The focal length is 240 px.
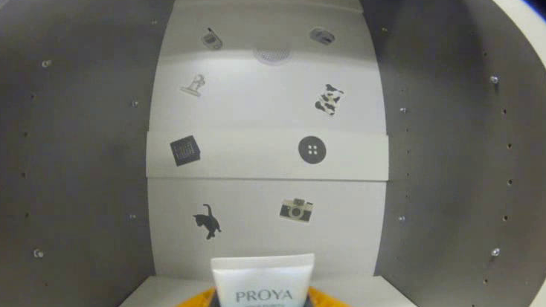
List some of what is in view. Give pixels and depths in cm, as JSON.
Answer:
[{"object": "white back panel", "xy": [268, 111], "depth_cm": 33.9}, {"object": "open cabinet", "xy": [450, 163], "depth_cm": 19.8}, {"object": "dark square", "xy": [184, 150], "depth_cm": 31.9}, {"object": "button", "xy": [312, 149], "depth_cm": 33.3}, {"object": "cat", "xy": [207, 221], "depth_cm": 30.7}]

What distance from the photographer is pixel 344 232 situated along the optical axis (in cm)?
32.1

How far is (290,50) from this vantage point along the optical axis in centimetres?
35.8

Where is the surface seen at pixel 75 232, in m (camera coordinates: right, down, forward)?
(-0.171, 0.068, 0.149)

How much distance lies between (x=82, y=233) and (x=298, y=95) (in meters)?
0.328

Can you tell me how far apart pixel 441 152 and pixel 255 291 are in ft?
0.768

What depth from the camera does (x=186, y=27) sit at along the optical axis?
0.352 m

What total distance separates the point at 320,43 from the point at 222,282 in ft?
1.316

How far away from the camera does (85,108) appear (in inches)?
6.99

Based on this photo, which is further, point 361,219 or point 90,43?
point 361,219

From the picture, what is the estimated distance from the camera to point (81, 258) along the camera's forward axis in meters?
0.146

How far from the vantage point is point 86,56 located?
0.164 metres

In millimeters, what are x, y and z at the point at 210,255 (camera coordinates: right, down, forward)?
(-87, 159, 300)

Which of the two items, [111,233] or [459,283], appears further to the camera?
[111,233]

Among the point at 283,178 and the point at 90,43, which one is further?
the point at 283,178

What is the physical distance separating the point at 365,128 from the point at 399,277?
0.809 ft

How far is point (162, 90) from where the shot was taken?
13.06 inches

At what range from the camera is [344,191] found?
0.328m
